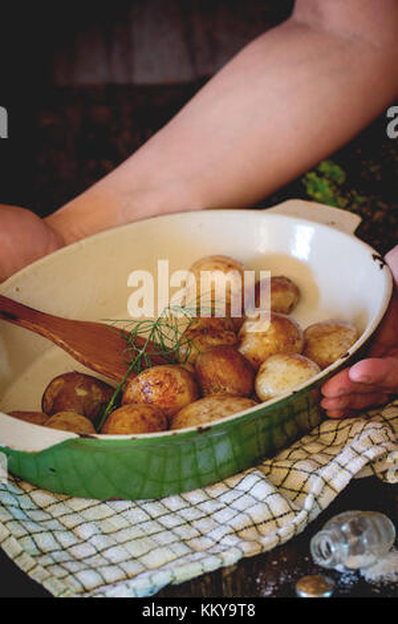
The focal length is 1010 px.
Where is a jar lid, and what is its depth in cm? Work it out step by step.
Position in the image: (315, 586)
Opposite edges: (296, 587), (333, 586)
Apparent size = √((333 - 296)² + (587 - 586)²) = 37 px
Real size ≈ 2.7 cm
Distance = focal length · real size / apparent size = 1010 · 2.7 / 37 = 73.7 cm
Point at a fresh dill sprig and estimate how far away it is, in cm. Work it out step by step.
Position in the image: (153, 345)
Opposite edges: (96, 428), (212, 303)
Apparent size = √((212 - 96)² + (428 - 303)²) = 171 px
Real size ≈ 15.8 cm
Distance = focal length · real size / apparent size = 1010 · 15.8 / 171 = 93.3 cm
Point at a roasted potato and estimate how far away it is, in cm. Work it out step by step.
Position in the image: (210, 410)
Opposite edges: (171, 421), (255, 401)
Apparent size = √((255 - 171)² + (421 - 401)²) = 86 px
Real size ≈ 6.9 cm
Distance = focal length · real size / apparent size = 1010 · 6.9 / 86 = 81.0 cm
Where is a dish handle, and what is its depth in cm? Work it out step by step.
Position in the image: (319, 214)
Opposite edges: (265, 209), (360, 222)
Apparent size = √((360 - 265)² + (222 - 209)²) = 96 px
Real size ≈ 9.8 cm
Distance = focal length · real size / apparent size = 1010 · 9.8 / 96 = 103.1 cm
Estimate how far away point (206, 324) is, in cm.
92.4
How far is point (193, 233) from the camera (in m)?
1.058
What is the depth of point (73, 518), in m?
0.794
